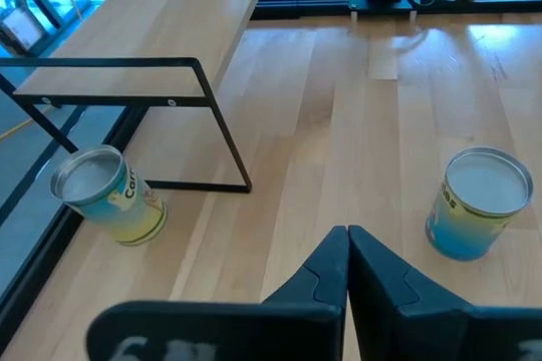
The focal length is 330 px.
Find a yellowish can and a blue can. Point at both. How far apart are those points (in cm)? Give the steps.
Yellowish can: pixel (105, 196), depth ≈ 30.1 cm
Blue can: pixel (481, 204), depth ≈ 25.7 cm
Gap in the image plane ≈ 32.7 cm
Depth gap = 30.1 − 25.7 = 4.4 cm
Distance = √(gap in the image plane² + depth gap²) = √(32.7² + 4.4²) = 33.0 cm
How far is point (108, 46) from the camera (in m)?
0.339
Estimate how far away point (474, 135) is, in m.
0.419
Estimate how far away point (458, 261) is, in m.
0.328
